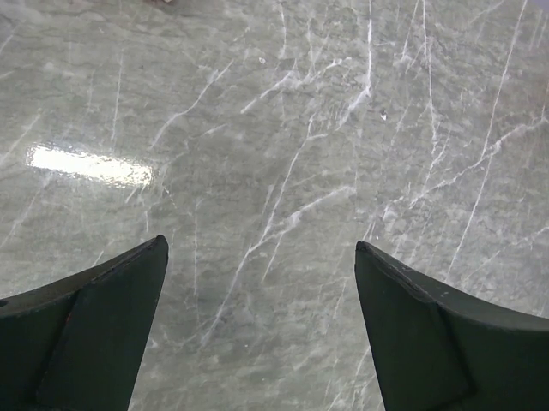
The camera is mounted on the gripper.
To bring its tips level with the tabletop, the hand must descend 20.3 centimetres.
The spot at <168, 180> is 0.0 centimetres above the tabletop.
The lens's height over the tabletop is 34.3 centimetres.
